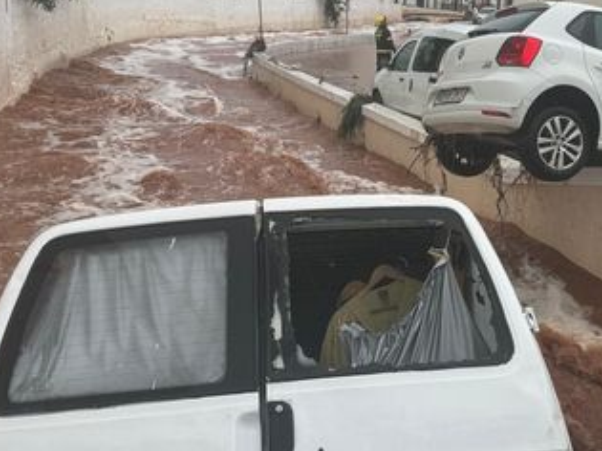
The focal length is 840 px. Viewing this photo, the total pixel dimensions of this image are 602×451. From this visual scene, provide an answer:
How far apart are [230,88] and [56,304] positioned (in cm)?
2410

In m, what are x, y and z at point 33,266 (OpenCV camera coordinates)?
(-0.88, 0.13, 2.90)

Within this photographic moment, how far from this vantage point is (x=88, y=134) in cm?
1809

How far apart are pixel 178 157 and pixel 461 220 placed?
13317 mm

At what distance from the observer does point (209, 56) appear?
37.1m

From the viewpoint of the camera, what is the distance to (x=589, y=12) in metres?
7.54

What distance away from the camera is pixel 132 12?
1694 inches

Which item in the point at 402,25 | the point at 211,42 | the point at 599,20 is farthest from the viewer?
the point at 402,25

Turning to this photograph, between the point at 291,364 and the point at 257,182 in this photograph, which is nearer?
the point at 291,364

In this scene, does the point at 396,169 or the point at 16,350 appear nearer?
the point at 16,350

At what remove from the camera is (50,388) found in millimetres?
2680

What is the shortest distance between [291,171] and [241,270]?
11.2 metres

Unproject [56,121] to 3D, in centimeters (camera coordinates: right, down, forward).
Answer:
(-532, -229, 1908)

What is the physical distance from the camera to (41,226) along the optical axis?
36.5 ft

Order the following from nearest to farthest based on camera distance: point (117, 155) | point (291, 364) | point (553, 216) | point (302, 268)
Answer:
point (291, 364)
point (302, 268)
point (553, 216)
point (117, 155)

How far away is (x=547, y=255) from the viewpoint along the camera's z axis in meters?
9.09

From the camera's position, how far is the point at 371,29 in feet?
213

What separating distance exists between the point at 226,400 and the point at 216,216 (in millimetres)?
659

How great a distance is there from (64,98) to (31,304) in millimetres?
20350

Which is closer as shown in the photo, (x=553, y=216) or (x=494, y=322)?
(x=494, y=322)

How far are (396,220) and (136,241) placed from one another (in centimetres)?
90

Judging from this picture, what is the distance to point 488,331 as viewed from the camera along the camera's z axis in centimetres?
294

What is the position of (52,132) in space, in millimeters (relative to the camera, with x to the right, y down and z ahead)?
(-5023, -1899, 17753)
